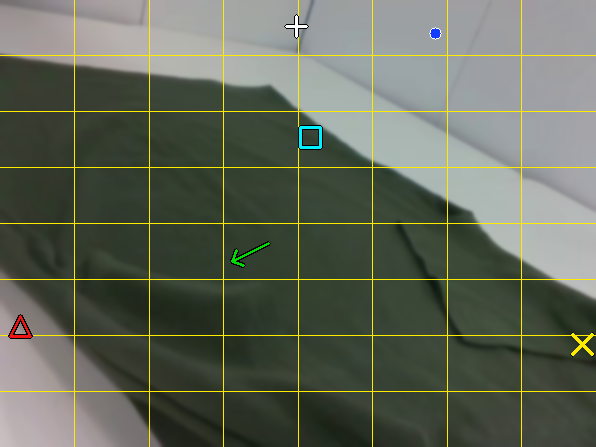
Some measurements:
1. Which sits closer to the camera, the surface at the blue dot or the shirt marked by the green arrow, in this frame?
The shirt marked by the green arrow.
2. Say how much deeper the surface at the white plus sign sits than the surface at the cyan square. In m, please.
About 0.462m.
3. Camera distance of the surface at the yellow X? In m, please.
About 0.453m.
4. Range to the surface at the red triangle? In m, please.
About 0.289m.
